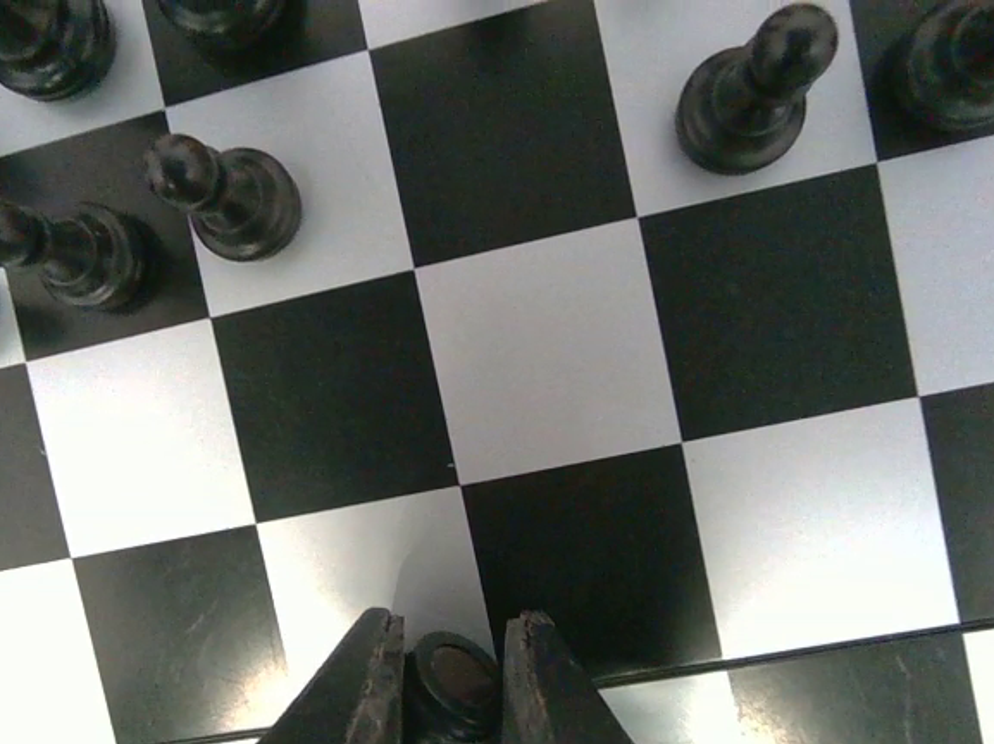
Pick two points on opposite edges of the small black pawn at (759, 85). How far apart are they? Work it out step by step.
True size ≈ 1.4 cm
Edge pixels: (708, 60), (805, 109)
Size in the image = √((805 - 708)² + (109 - 60)²) = 109 px
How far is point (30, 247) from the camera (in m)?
0.082
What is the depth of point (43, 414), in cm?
10.4
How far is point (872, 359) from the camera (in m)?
0.090
